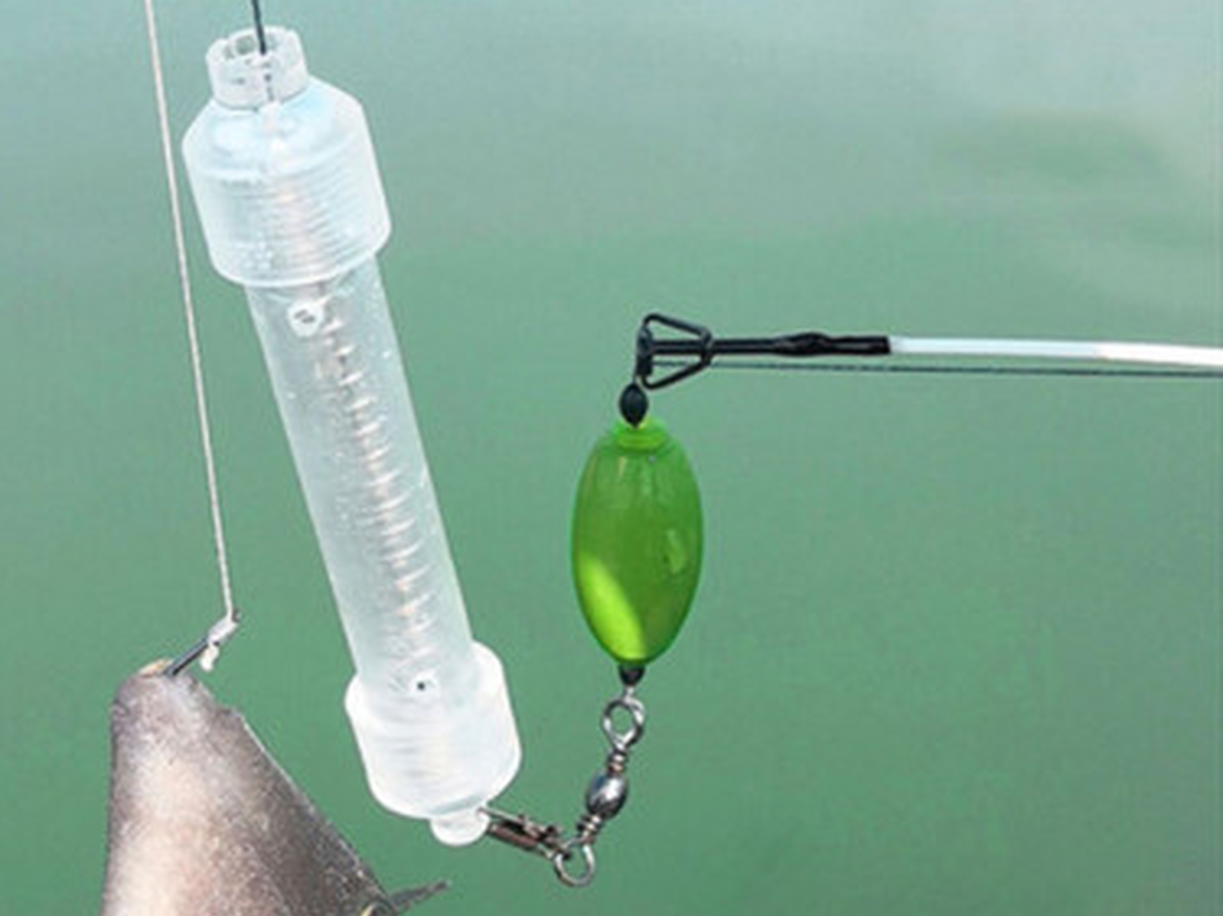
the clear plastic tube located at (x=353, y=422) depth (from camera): 0.314 m
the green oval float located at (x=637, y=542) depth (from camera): 0.352 m
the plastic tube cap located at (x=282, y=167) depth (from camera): 0.286 m
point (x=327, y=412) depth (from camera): 0.312 m
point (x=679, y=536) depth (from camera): 0.353 m
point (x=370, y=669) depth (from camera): 0.337 m
